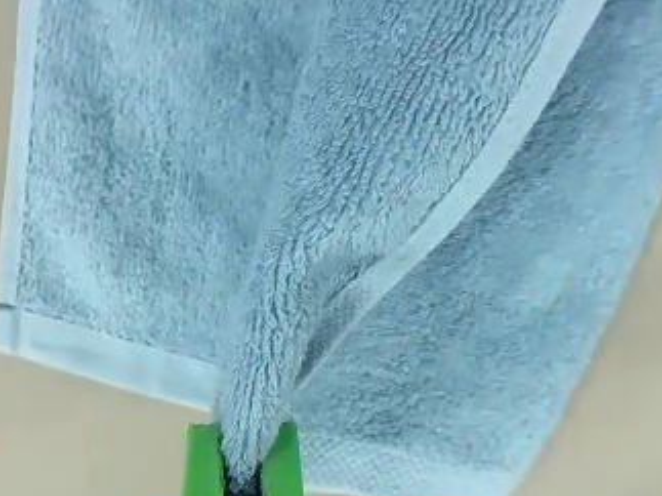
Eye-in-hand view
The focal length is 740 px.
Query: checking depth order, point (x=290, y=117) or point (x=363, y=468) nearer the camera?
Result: point (x=290, y=117)
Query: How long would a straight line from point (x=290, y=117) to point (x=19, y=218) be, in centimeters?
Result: 8.2 centimeters
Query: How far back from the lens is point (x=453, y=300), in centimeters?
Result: 20.1 centimeters
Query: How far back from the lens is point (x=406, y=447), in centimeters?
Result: 21.9 centimeters
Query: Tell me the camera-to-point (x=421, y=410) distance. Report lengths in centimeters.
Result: 21.4 centimeters
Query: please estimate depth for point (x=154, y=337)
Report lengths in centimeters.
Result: 21.2 centimeters
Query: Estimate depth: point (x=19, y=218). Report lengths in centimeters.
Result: 19.6 centimeters
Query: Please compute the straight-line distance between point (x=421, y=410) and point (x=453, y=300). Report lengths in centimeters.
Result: 3.7 centimeters
